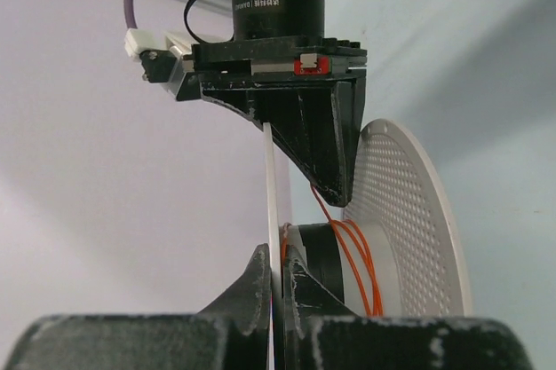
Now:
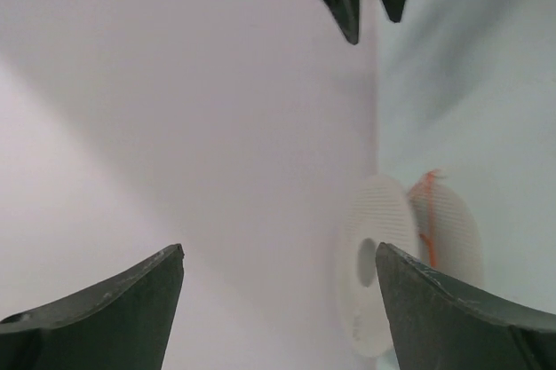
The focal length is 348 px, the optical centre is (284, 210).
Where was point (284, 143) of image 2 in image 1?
[205, 170]
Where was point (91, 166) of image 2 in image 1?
[4, 202]
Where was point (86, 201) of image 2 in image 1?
[1, 240]
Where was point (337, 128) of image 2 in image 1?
[251, 155]
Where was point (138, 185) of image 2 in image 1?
[60, 219]
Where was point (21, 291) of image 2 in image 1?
out of view
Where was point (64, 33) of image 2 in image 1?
out of view
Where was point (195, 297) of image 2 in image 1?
hidden
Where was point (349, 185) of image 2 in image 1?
[265, 205]
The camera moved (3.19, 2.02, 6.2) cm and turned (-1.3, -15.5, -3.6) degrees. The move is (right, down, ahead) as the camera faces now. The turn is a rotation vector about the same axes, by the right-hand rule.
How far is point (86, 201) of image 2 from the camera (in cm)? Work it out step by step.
In image 1: (1, 240)
Lens distortion: small
With the camera's turn undone = (1, 240) rotated by (1.3, 15.5, 3.6) degrees = (131, 216)
Parallax in x = 131 - 86 = 45 px
Pixels from centre = 131 - 284 = -153 px
Depth = (focal length × move right - pixels from centre × move ahead) / parallax = (348 × 3.19 - (-153) × 6.2) / 45 = (1110.12 - (-948.6)) / 45 = 2058.72 / 45 = 45.7 cm
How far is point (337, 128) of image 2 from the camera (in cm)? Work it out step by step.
In image 1: (251, 155)
Lens distortion: small
With the camera's turn undone = (251, 155) rotated by (1.3, 15.5, 3.6) degrees = (350, 147)
Parallax in y = 147 - 128 = 19 px
Pixels from centre = 147 - 210 = -63 px
Depth = (focal length × move down - pixels from centre × move ahead) / parallax = (348 × 2.02 - (-63) × 6.2) / 19 = (702.96 - (-390.6)) / 19 = 1093.56 / 19 = 57.6 cm
